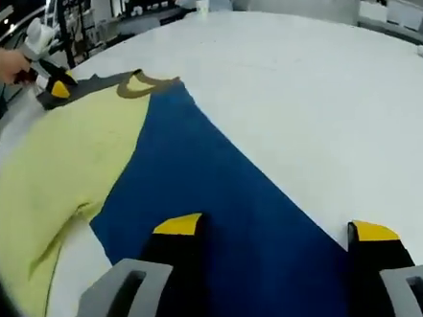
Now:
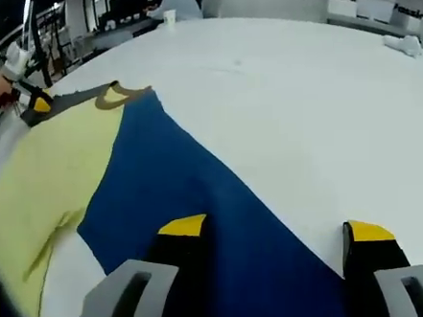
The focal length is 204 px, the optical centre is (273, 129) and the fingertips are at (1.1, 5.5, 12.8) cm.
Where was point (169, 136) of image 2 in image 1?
[197, 129]
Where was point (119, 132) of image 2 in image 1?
[145, 122]
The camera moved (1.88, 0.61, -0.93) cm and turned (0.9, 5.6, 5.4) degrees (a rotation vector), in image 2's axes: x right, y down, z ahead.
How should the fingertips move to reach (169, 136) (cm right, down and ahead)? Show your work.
In image 1: (197, 129)
Lens distortion: too large to triangulate
Estimated depth ≈ 18.6 cm
Right of the camera ≈ -10.5 cm
Down from the camera ≈ 0.7 cm
From the fingertips = (right, down, depth) - fingertips = (-10.5, 0.7, 18.6) - (1.1, 5.5, 12.8) = (-11.6, -4.8, 5.8) cm
Would the fingertips close on that exact spot? no
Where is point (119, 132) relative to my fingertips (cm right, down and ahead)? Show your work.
In image 1: (145, 122)
Lens distortion: too large to triangulate
Estimated depth ≈ 18.8 cm
Right of the camera ≈ -18.0 cm
Down from the camera ≈ 0.4 cm
From the fingertips = (right, down, depth) - fingertips = (-18.0, 0.4, 18.8) - (1.1, 5.5, 12.8) = (-19.1, -5.1, 6.0) cm
Would the fingertips close on that exact spot? no
